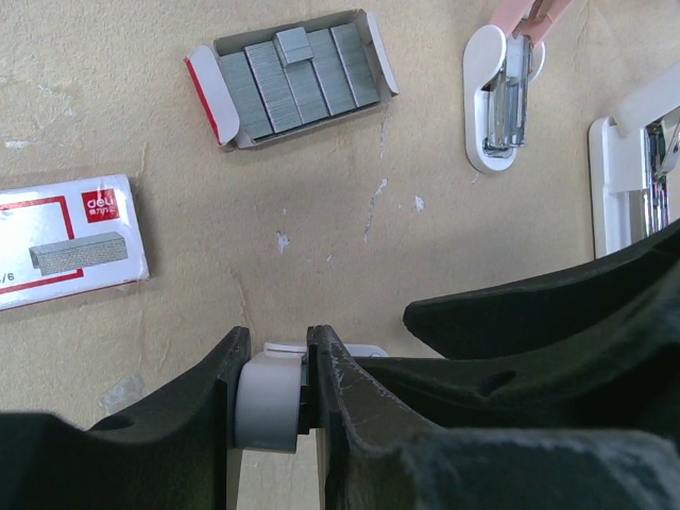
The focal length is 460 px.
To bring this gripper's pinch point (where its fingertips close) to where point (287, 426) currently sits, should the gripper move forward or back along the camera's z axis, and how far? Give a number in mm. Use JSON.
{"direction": "back", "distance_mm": 39}

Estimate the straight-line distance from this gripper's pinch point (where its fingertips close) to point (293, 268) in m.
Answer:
0.05

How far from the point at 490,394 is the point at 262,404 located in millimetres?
52

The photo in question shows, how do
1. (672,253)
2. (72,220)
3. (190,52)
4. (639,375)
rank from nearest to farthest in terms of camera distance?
(639,375)
(672,253)
(72,220)
(190,52)

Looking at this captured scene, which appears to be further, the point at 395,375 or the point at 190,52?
the point at 190,52

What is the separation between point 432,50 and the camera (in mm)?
224

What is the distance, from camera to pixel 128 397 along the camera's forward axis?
164 mm

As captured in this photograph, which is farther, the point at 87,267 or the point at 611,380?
the point at 87,267

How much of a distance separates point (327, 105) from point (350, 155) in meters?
0.02

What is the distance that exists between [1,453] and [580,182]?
0.968ft

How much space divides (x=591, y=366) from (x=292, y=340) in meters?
0.13

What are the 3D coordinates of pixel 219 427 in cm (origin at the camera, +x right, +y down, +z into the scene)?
(-2.4, 3.4, 8.7)

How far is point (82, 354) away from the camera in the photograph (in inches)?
6.19

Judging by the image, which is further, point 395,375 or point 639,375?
point 395,375

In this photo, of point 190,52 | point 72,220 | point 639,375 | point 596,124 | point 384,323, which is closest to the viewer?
point 639,375

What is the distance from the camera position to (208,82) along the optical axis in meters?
0.16

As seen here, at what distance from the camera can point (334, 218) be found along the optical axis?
0.20 meters

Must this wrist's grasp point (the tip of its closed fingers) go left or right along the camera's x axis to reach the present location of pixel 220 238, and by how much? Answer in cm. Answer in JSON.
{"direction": "left", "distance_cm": 3.0}

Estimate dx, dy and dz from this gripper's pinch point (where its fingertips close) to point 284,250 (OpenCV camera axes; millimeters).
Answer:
(-6, -28, 44)

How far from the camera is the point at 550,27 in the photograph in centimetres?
21.2

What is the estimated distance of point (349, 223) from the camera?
20.4 centimetres

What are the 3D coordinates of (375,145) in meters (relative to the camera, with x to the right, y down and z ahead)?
(0.016, -0.050, 0.210)

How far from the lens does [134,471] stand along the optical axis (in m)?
0.04

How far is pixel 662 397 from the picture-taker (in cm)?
6.7

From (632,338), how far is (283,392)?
7.4 cm

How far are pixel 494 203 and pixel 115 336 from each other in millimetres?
190

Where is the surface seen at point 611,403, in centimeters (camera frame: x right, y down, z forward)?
(4.3, 2.3, 7.4)
